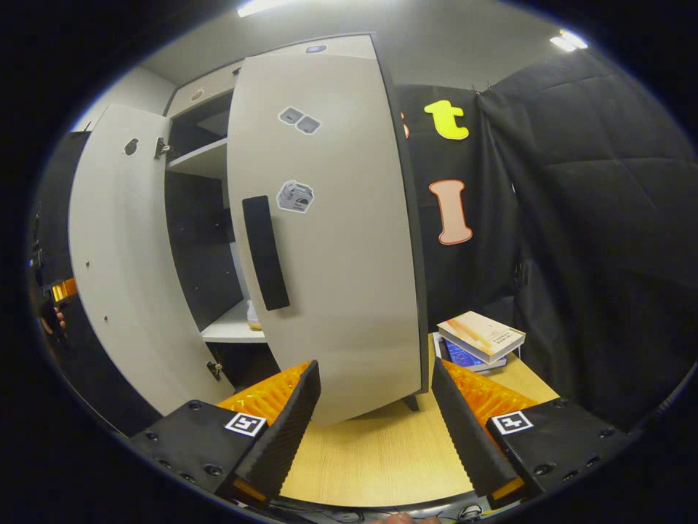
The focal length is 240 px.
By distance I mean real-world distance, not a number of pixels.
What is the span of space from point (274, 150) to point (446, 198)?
2.554 feet

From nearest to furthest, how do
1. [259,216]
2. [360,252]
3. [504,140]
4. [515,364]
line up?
[259,216] → [360,252] → [515,364] → [504,140]

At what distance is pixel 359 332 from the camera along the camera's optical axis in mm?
346

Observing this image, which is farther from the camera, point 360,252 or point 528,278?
point 528,278

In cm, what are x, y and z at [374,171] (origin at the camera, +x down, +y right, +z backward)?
(-14.3, 3.2, -29.9)

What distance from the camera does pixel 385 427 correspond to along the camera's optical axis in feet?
1.390

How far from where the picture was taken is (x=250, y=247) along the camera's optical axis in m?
0.254

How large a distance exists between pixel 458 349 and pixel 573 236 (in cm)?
63.9

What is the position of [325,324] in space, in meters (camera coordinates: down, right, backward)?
(0.104, -0.036, -0.330)

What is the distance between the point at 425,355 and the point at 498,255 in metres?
0.711

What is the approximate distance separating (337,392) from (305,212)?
34.7 cm

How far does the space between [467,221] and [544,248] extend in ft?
1.186

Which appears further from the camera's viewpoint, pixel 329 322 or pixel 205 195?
pixel 205 195

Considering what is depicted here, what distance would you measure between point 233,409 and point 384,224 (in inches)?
11.69

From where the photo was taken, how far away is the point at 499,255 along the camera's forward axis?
2.784 feet

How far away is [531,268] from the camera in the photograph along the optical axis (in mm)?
751

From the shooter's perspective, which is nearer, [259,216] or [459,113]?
[259,216]

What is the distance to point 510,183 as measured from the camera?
0.785 metres

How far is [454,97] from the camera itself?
2.554 ft

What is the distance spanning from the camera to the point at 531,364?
66.8 centimetres

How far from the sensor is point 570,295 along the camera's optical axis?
1.844 feet

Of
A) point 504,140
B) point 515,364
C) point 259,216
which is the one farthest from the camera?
point 504,140

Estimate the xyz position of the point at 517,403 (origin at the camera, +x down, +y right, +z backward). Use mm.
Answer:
(71, 72, -63)
